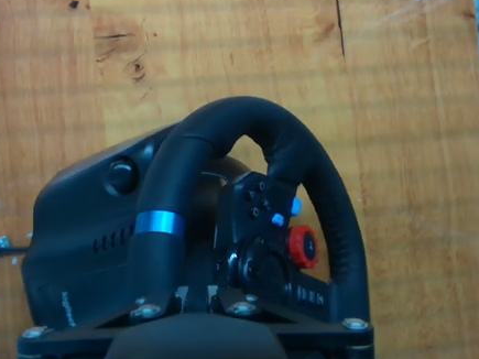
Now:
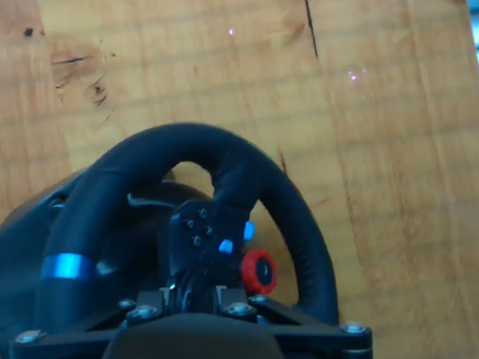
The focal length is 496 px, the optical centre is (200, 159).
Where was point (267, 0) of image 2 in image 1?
out of view
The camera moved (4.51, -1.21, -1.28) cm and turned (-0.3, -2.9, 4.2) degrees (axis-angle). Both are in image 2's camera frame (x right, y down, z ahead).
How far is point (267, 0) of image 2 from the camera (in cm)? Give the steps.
In image 1: out of view, so can't triangulate
Depth ≈ 51.7 cm
